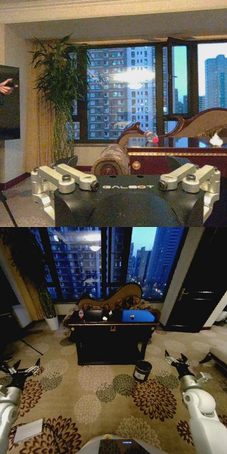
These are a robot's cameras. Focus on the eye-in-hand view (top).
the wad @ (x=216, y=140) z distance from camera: 979 millimetres
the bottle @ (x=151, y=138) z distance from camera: 1139 millimetres
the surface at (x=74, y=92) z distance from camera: 2353 millimetres
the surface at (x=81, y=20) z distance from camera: 2361 millimetres
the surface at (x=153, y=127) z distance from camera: 3236 millimetres
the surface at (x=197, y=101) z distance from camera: 3155 millimetres
